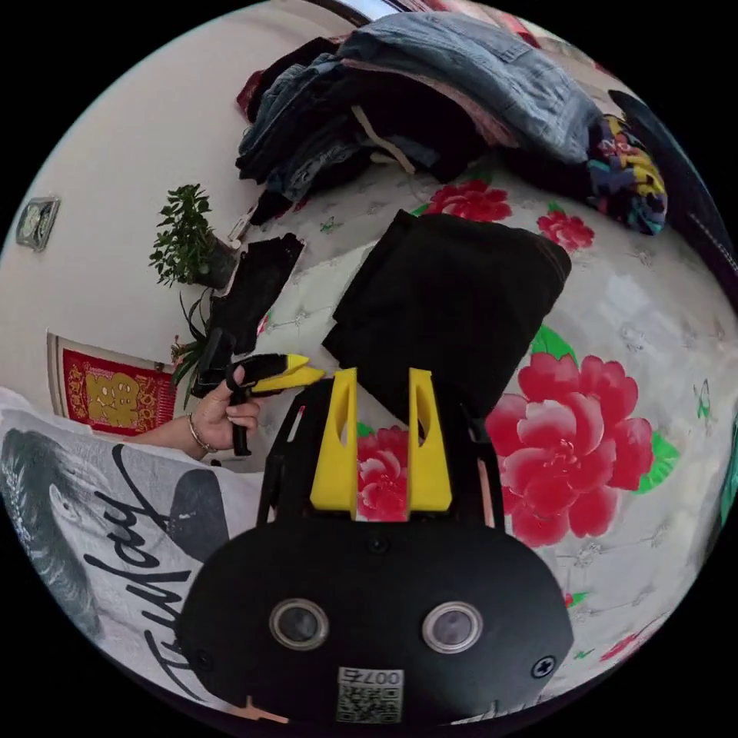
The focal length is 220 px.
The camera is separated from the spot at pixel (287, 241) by 0.482 m.
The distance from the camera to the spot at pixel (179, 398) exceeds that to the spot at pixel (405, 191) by 0.851 m.
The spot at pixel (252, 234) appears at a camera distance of 0.880 m.
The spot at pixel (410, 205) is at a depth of 0.331 m.
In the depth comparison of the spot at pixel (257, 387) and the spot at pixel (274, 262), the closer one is the spot at pixel (257, 387).
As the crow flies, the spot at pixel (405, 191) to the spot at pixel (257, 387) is 0.462 m.
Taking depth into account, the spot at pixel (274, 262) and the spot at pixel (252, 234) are 0.697 m apart.
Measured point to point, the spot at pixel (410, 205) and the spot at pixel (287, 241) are 0.329 m apart.
